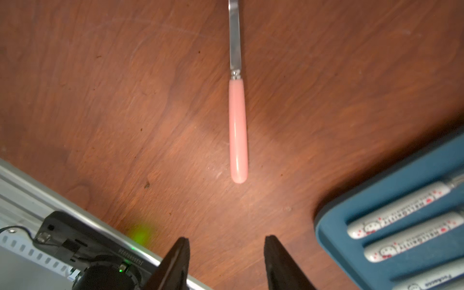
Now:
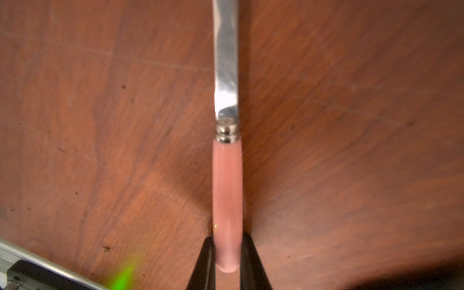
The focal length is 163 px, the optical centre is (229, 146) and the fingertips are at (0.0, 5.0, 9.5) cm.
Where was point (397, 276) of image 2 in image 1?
[345, 183]
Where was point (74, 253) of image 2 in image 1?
[114, 195]
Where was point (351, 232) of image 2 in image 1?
[317, 148]
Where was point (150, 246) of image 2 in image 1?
[184, 177]
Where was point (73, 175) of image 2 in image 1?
[144, 114]
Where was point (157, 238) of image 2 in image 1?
[192, 168]
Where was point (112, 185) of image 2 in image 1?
[171, 121]
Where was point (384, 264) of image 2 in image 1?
[338, 173]
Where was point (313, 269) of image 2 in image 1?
[297, 184]
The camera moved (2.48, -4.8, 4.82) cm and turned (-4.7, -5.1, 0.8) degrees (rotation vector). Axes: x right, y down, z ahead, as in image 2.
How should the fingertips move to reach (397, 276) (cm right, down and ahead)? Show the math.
In image 1: (345, 183)
Lens distortion: small
With the camera's turn undone = (345, 183) rotated by (4.7, 5.1, -0.8) degrees = (367, 169)
Shift in y = 169 - 276 = -107 px
Pixels from centre = 169 - 146 = 23 px
Depth = (focal length * move down - pixels from centre * move ahead) / shift = (163 * (-4.8) - 23 * 4.82) / (-107) = (-782.4 - 110.86) / (-107) = -893.26 / (-107) = 8.3 cm
Right of the camera ≈ 8.6 cm
Down from the camera ≈ 6.3 cm
Offset = (right, down, depth) - fingertips = (8.6, 6.3, 8.3) - (0.0, 5.0, 9.5) = (8.6, 1.3, -1.2) cm
If I closed now, would that point be between the fingertips? no
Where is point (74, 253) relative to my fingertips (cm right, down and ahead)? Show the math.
In image 1: (114, 195)
Lens distortion: small
With the camera's turn undone = (114, 195) rotated by (4.7, 5.1, -0.8) degrees = (137, 180)
Shift in y = 180 - 253 = -73 px
Pixels from centre = 180 - 146 = 34 px
Depth = (focal length * move down - pixels from centre * move ahead) / shift = (163 * (-4.8) - 34 * 4.82) / (-73) = (-782.4 - 163.88) / (-73) = -946.28 / (-73) = 13.0 cm
Right of the camera ≈ -12.5 cm
Down from the camera ≈ 8.1 cm
Offset = (right, down, depth) - fingertips = (-12.5, 8.1, 13.0) - (0.0, 5.0, 9.5) = (-12.5, 3.1, 3.5) cm
If I closed now, would that point be between the fingertips? no
